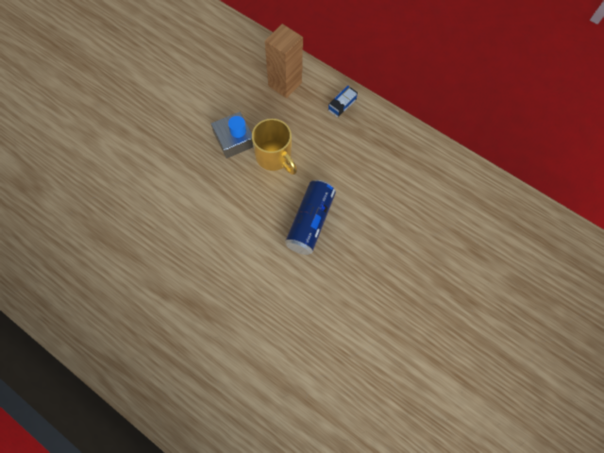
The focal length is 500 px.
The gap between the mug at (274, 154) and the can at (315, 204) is 31 millimeters.
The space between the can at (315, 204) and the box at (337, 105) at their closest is 170 millimeters.
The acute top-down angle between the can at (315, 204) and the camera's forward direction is 19 deg.
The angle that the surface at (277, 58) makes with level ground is 90 deg.
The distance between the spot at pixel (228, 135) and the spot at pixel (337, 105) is 228 millimeters.
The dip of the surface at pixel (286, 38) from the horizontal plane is 0 deg.
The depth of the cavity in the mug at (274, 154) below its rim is 70 millimeters.
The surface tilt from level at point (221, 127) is 0 deg.
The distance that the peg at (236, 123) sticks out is 27 millimeters.
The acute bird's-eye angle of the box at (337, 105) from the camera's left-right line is 49 deg.
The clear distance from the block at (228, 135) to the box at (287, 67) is 100 millimeters.
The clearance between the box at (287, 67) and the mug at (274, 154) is 100 millimeters.
